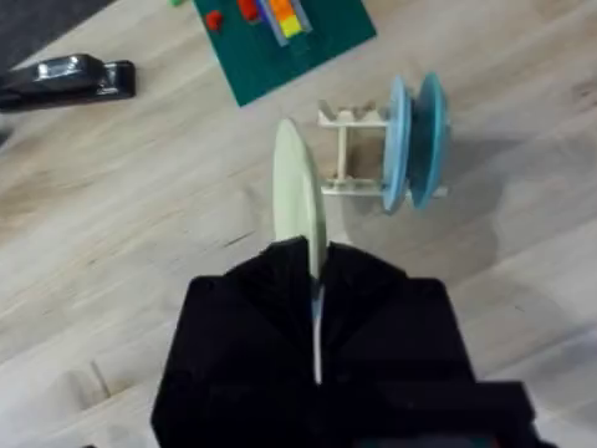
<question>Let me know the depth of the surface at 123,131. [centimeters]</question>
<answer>Close to 52.0 centimeters.</answer>
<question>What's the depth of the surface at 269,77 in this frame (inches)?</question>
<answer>Close to 18.8 inches.</answer>
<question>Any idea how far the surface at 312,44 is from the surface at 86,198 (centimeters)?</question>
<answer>It's about 30.8 centimeters.</answer>
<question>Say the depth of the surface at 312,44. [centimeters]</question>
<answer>I'd estimate 46.8 centimeters.</answer>
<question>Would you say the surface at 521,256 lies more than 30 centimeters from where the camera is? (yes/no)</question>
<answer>Yes.</answer>
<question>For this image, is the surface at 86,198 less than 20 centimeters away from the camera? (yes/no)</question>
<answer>No.</answer>
